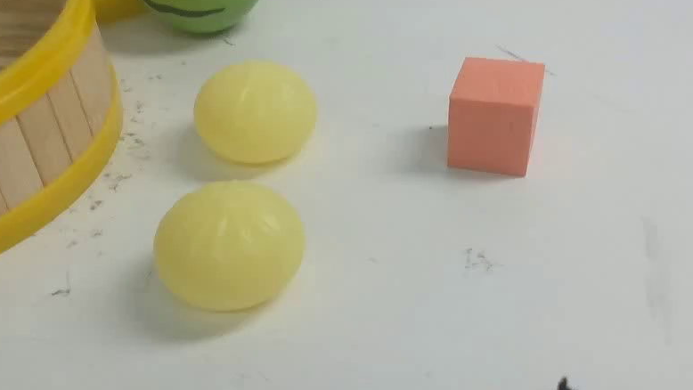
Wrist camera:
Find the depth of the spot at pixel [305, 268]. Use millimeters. 314 millimeters
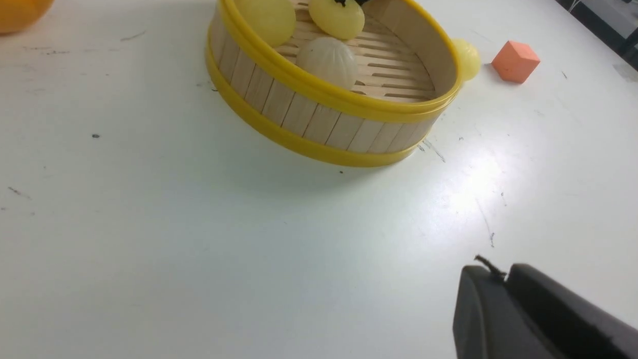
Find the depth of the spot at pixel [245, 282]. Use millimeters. 280 millimeters
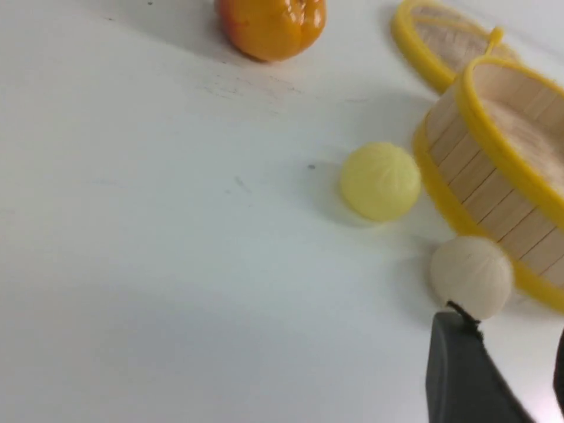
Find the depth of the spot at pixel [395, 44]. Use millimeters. 582 millimeters
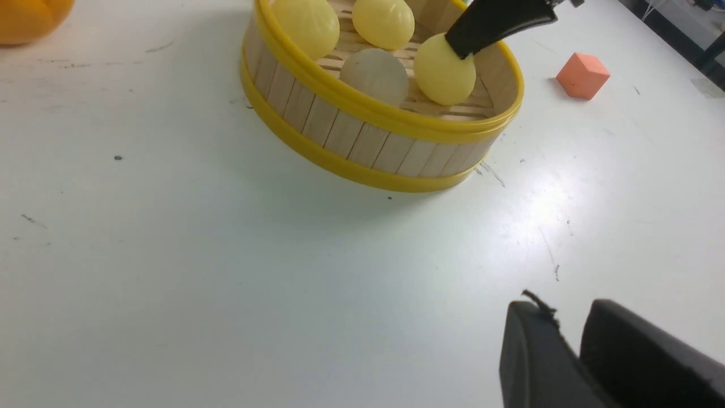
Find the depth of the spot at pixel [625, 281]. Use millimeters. 412 millimeters
